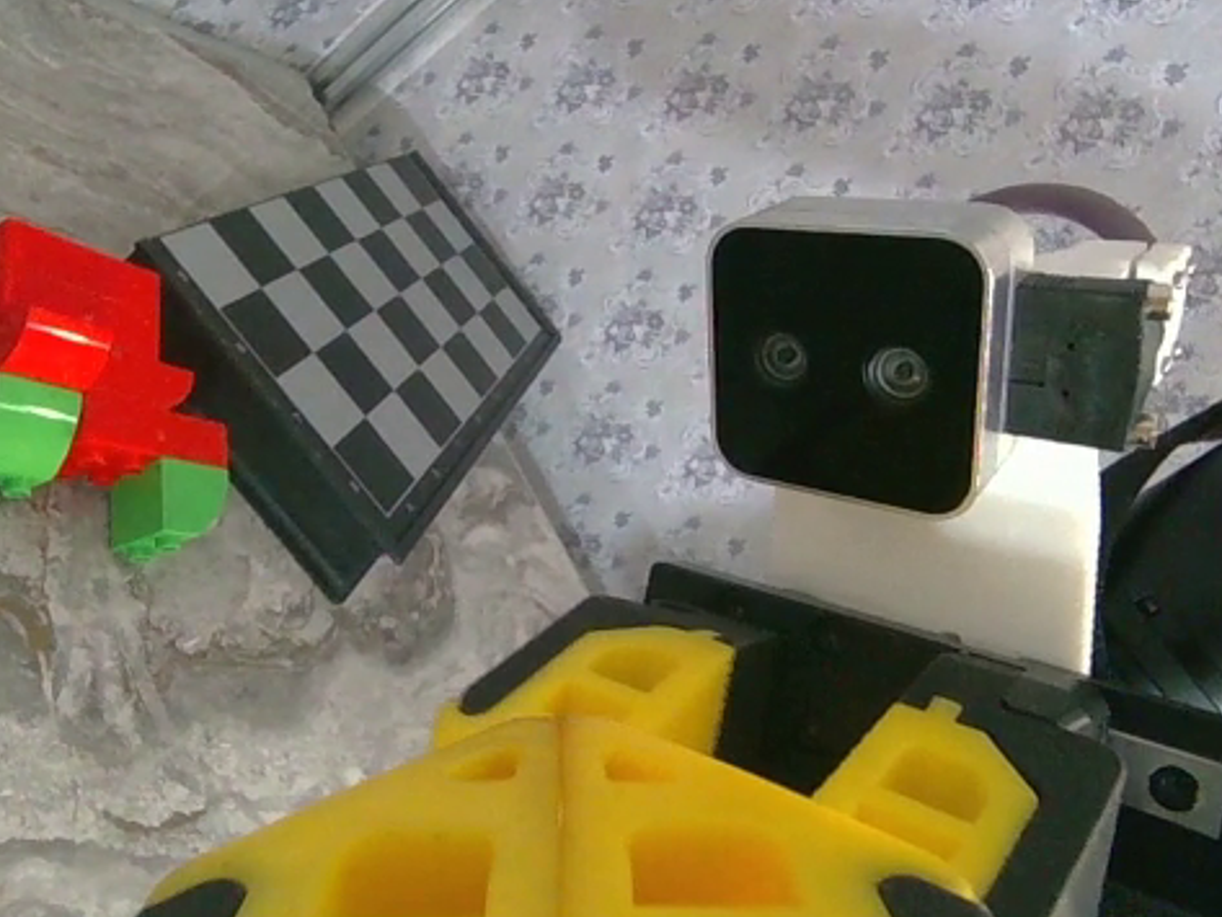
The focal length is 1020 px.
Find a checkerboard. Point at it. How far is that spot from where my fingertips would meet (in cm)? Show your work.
Where the fingertips would meet: at (553, 775), depth ≈ 9.3 cm
Checkerboard: at (362, 308), depth ≈ 55.6 cm
Forward = object depth - fingertip depth = 55.6 - 9.3 = 46.3 cm
Right of the fingertips ≈ -9.8 cm
Down from the fingertips ≈ -8.2 cm
Straight-line distance = √(forward² + right² + down²) = √(46.3² + (-9.8)² + (-8.2)²) = 48.0 cm
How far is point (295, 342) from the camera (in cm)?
48.5
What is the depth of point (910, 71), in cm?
66.8
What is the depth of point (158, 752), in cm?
35.2
